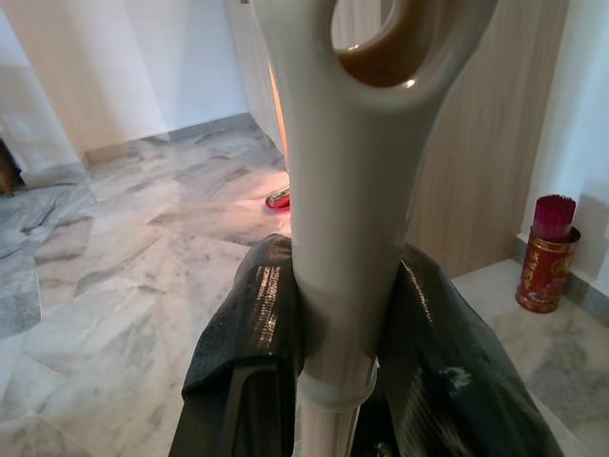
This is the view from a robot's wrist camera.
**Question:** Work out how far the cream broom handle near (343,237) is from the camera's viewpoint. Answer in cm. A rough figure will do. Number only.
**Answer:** 6

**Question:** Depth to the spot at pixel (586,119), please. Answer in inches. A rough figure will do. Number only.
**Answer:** 33

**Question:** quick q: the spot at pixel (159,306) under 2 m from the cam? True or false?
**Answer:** True.

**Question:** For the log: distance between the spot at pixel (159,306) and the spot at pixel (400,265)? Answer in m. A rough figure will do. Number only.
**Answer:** 1.24

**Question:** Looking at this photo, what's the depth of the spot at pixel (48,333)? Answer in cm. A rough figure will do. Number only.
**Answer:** 116

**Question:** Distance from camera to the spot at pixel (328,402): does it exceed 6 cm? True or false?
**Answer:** True.

